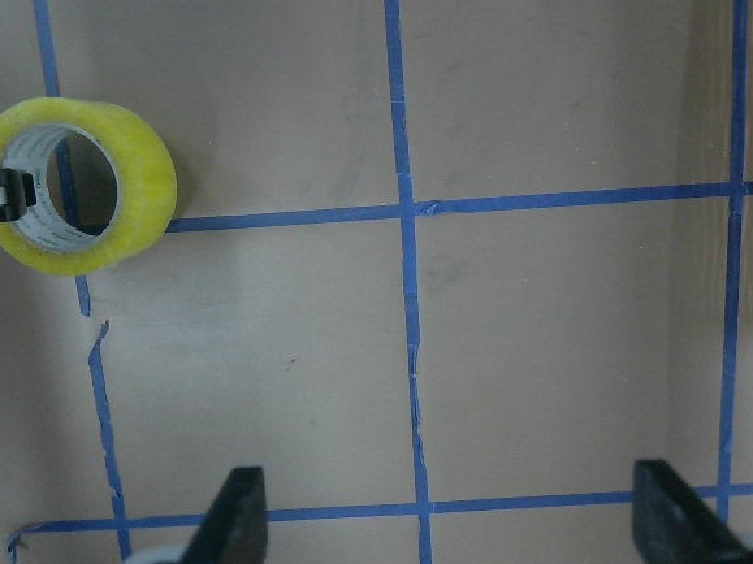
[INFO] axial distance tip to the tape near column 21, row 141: 0.225 m
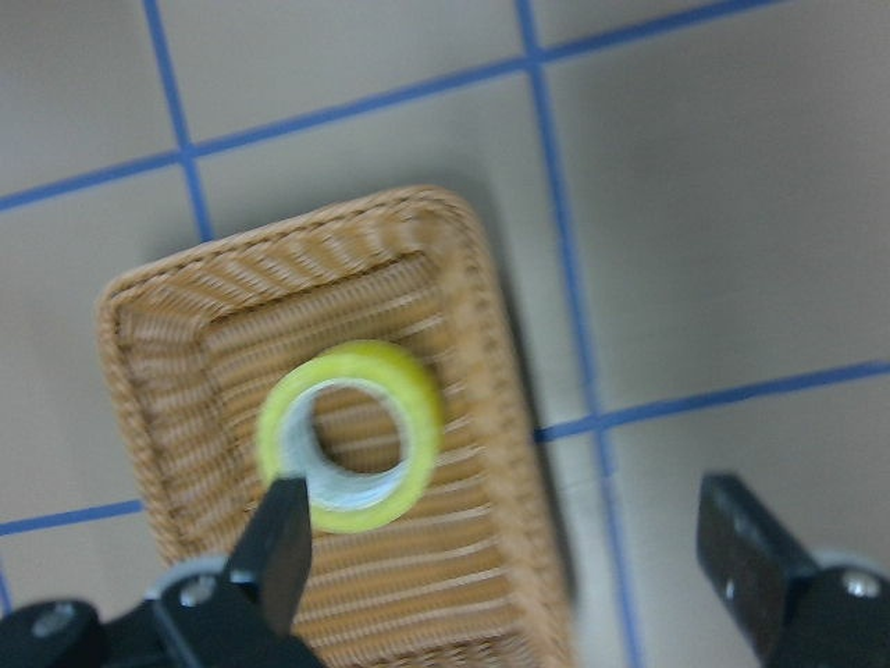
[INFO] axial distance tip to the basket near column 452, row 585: 0.258 m
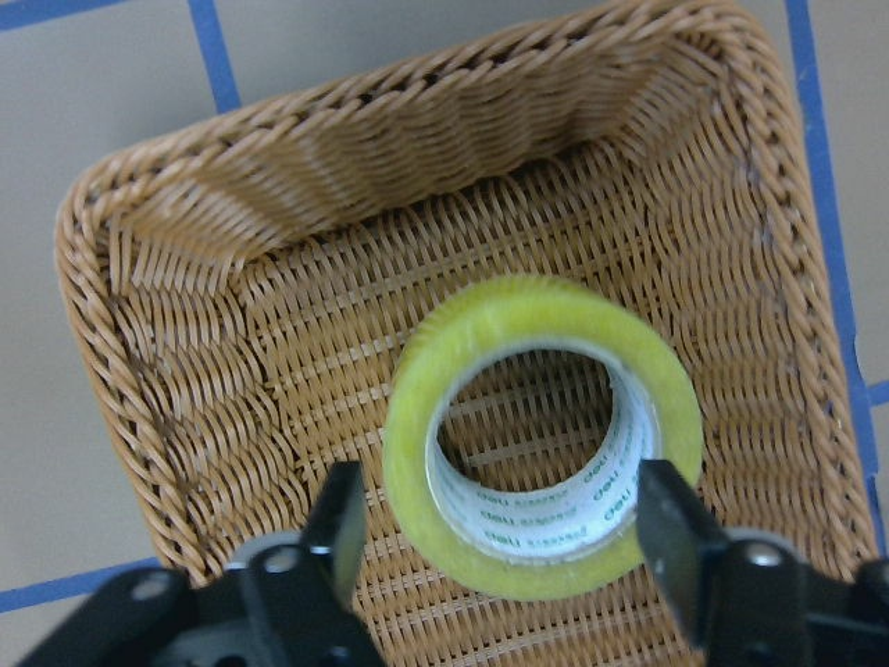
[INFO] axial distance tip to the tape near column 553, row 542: 0.074 m
